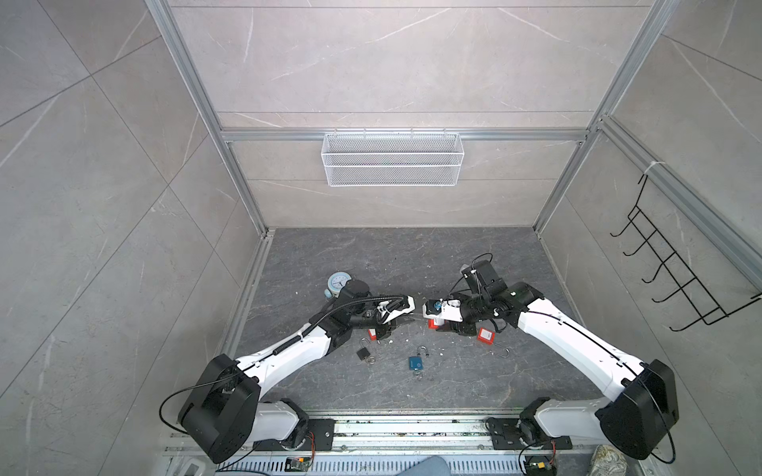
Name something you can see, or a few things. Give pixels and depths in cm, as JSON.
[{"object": "white wire mesh basket", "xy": [364, 158], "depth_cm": 91.9}, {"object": "small black padlock", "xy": [363, 353], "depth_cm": 89.3}]
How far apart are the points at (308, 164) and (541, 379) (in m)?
1.020
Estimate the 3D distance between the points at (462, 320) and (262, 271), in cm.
77.9
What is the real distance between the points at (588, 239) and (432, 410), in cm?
75.6
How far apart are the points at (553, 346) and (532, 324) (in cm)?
4.8
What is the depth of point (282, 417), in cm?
59.3
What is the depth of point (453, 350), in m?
0.903
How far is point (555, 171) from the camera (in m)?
1.063
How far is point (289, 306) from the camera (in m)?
0.999
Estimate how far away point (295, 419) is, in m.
0.629
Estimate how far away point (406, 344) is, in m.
0.911
